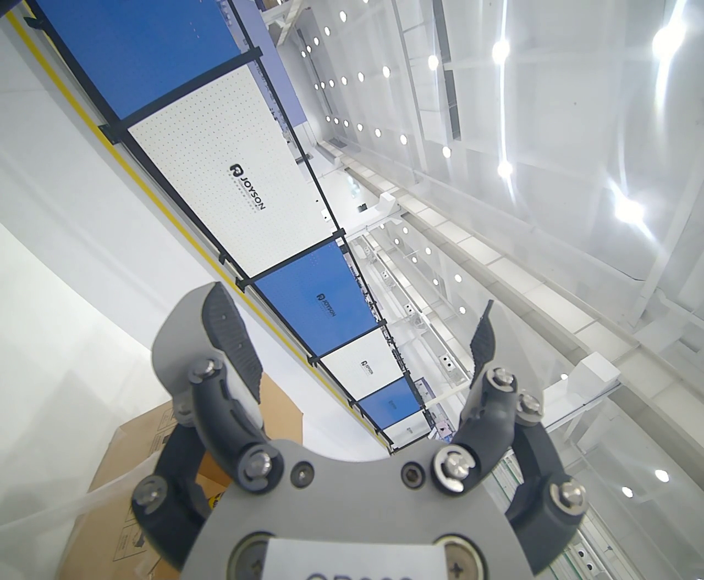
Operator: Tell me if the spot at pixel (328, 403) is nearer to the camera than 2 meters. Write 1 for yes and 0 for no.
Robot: 0
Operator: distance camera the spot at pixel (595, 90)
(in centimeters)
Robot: 564.2 centimeters or so.
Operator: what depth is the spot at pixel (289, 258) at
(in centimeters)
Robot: Around 263.7 centimeters.
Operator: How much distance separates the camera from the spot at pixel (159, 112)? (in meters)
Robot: About 1.707 meters.
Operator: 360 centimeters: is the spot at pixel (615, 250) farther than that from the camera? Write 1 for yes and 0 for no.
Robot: 1
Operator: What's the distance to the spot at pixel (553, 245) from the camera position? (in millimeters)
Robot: The camera is 8708 millimeters from the spot at pixel (553, 245).
